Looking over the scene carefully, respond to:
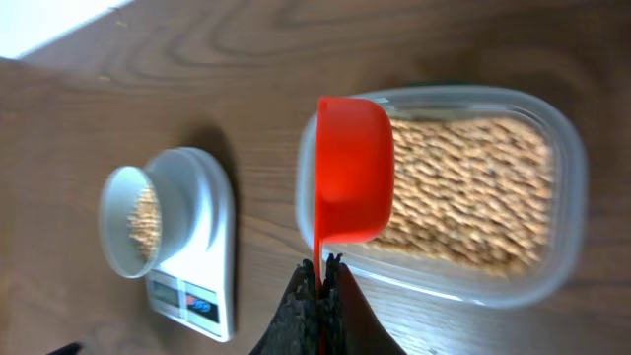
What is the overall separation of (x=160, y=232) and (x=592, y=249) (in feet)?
1.12

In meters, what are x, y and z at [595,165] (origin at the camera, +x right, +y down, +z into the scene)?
(0.176, -0.006, 0.197)

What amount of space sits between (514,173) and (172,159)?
340mm

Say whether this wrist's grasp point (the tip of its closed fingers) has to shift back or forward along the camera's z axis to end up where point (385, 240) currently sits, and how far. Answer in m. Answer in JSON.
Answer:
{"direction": "forward", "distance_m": 0.127}

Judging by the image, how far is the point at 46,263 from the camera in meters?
0.70

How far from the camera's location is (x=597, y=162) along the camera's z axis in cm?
19.6

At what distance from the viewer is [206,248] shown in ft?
1.15

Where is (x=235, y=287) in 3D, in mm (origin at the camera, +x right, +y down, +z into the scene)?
(-90, 130, 371)

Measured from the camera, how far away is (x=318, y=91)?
1.015ft

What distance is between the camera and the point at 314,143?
0.23 m

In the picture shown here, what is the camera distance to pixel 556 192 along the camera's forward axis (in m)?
0.16

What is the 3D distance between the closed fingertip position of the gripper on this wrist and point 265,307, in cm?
27.6

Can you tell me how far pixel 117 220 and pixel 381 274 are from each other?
33.1cm

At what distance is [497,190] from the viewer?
187 mm

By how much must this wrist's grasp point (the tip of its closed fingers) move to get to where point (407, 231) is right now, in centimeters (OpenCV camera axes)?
(6.4, 0.2, 12.0)

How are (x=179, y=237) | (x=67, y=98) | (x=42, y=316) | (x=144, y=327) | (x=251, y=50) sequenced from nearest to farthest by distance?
(x=179, y=237) → (x=251, y=50) → (x=144, y=327) → (x=67, y=98) → (x=42, y=316)

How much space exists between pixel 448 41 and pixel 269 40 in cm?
18.6

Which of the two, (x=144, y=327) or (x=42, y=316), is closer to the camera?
(x=144, y=327)

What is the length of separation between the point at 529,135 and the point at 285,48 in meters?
0.24

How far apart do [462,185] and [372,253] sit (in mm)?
73

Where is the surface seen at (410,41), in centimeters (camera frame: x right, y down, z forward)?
(8.0, -10.9, 26.0)

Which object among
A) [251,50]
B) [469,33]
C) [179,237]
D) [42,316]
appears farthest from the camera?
[42,316]

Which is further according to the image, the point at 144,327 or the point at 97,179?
the point at 97,179

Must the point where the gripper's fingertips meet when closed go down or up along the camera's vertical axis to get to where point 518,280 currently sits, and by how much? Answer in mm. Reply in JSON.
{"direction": "down", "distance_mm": 21}

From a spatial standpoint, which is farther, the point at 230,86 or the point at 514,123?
the point at 230,86

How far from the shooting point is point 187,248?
14.18 inches

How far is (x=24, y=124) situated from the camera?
0.79 meters
